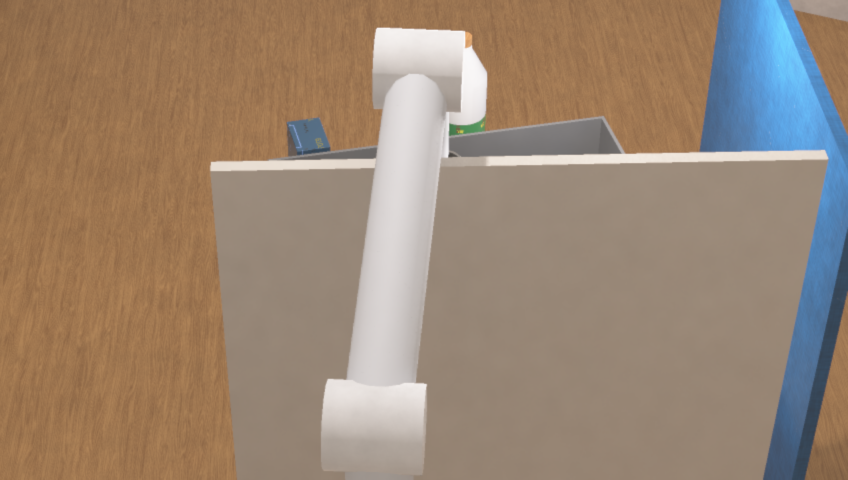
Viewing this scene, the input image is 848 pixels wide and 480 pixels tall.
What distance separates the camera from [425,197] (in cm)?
193.8

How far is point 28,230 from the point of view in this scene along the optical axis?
4.38 m

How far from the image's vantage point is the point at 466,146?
2859 millimetres

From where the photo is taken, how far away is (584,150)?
2927 millimetres

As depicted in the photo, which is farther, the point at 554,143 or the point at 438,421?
the point at 554,143

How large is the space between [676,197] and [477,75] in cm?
78.8

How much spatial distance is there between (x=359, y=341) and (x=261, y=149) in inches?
113.61

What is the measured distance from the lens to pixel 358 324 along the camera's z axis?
1.86 meters

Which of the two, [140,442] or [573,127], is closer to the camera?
[573,127]

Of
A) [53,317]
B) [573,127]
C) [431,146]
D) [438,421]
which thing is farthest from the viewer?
[53,317]

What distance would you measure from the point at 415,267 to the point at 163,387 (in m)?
2.14

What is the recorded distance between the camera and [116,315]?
4116 mm

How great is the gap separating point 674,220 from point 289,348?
0.56m

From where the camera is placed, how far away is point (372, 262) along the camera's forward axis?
1.89m

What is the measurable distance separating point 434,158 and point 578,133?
3.174 ft

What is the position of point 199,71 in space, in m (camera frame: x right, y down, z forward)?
(-0.683, -0.513, 4.992)

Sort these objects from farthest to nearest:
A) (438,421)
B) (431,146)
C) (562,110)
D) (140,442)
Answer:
(562,110), (140,442), (438,421), (431,146)

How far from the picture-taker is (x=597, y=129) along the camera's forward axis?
2.90m

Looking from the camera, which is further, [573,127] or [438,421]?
[573,127]

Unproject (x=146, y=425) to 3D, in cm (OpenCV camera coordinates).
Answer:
(-64.6, 43.2, 381.7)

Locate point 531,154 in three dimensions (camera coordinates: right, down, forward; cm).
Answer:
(19.0, -15.1, 290.4)

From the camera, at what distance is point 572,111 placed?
4847 mm

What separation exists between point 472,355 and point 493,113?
2.60 m
